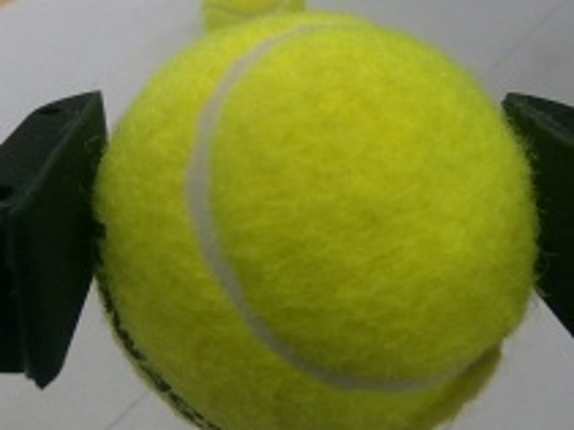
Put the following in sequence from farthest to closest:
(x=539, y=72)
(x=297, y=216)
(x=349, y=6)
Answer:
(x=349, y=6) → (x=539, y=72) → (x=297, y=216)

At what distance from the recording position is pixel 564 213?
0.09 metres

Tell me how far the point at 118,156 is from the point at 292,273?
1.36 inches

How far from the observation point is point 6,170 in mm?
81

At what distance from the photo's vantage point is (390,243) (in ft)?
0.24

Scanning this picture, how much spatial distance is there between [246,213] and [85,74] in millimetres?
328

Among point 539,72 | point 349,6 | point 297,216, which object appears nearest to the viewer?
point 297,216

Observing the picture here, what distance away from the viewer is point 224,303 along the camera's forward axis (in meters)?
0.08

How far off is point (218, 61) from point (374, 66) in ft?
0.07

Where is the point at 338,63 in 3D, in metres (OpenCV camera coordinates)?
(0.007, -0.021, 0.080)

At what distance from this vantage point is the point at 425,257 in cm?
7.5

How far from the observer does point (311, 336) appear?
0.07 metres

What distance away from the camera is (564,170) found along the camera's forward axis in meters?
0.09

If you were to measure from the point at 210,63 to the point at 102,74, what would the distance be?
1.019ft

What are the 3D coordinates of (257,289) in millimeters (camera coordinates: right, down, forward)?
(-4, 9, 74)

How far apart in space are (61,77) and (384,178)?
337 millimetres

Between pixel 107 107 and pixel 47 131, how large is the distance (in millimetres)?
266

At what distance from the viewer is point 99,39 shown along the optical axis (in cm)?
39.2

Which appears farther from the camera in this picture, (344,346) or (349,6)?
(349,6)

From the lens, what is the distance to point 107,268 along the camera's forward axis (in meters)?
0.09

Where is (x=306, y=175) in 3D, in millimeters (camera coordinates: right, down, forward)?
(2, -5, 73)

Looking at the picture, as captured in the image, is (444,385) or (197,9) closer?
(444,385)

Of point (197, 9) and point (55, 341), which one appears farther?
point (197, 9)
